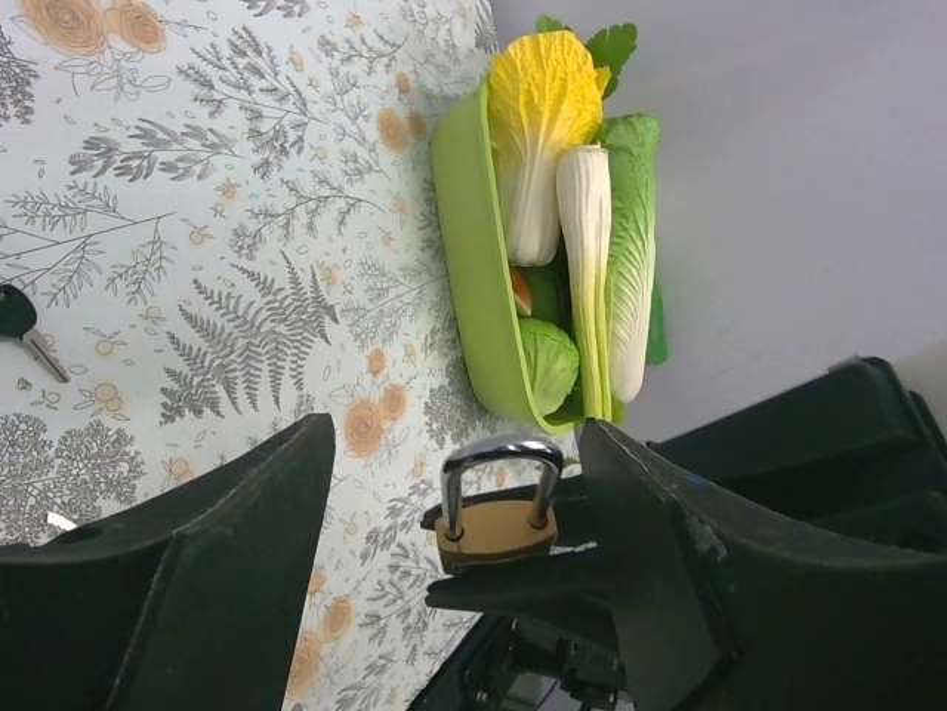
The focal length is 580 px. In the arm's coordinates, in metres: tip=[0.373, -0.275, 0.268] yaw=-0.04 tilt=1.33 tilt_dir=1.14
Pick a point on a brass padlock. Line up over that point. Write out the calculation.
Brass padlock: pixel (491, 532)
Where the gripper would land: (43, 459)
Gap right in the image ≈ 0.012 m
Gap up in the image ≈ -0.026 m
Image right, in the arm's axes = (cos(yaw), sin(yaw)) = (cos(-0.04), sin(-0.04)) = (0.999, -0.040)
Image up, in the arm's axes = (-sin(yaw), cos(yaw)) = (0.040, 0.999)
Move = gap right × image right + gap up × image up = 0.012 × (0.999, -0.040) + (-0.026) × (0.040, 0.999) = (0.011, -0.026) m
New position = tip + move = (0.373, -0.275) + (0.011, -0.026) = (0.384, -0.301) m
Length of the move = √(0.011² + (-0.026)²) = 0.028 m
Already lined up (within 0.02 m)? 0.028 ≥ 0.02, so no
